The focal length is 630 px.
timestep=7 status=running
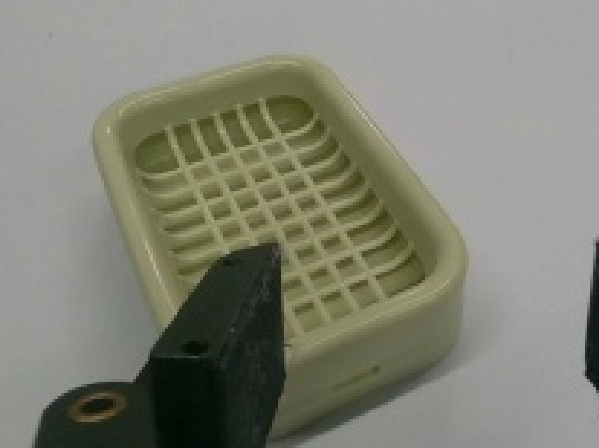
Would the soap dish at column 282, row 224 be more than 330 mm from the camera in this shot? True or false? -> False.
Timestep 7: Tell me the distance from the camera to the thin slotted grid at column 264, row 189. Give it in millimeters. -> ~212 mm.
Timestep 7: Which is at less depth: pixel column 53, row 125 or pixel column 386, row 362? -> Pixel column 386, row 362.
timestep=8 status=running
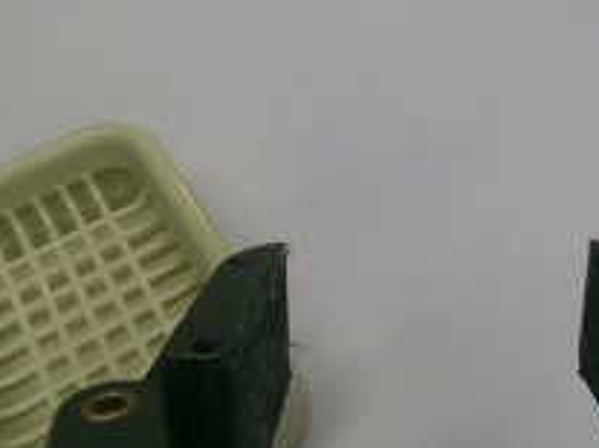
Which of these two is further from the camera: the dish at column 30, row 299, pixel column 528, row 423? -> The dish at column 30, row 299.
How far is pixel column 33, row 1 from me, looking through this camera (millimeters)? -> ~329 mm.
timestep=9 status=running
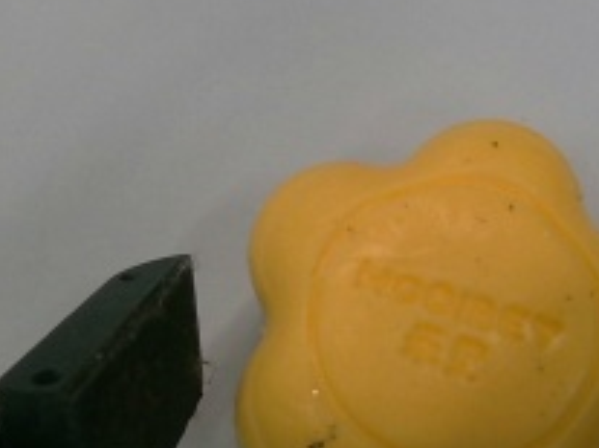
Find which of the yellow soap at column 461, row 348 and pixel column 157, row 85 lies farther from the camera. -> Pixel column 157, row 85.
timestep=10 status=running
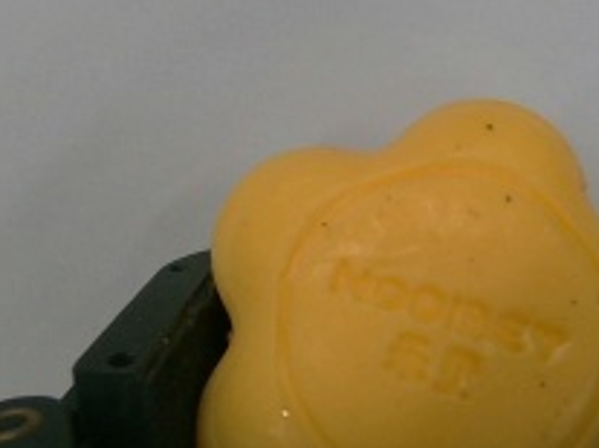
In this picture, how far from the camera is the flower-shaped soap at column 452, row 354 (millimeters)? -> ~59 mm.
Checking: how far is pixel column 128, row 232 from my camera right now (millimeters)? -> ~116 mm.
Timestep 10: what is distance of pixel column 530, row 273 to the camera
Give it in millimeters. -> ~61 mm.
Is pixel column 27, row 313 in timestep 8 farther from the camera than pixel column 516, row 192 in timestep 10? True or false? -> True.
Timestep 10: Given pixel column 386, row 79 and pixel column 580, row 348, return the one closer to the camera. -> Pixel column 580, row 348.
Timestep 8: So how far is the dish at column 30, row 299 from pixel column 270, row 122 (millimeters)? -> ~109 mm.
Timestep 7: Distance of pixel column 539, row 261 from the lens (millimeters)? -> ~203 mm.
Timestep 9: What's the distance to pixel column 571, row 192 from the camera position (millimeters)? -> ~91 mm.
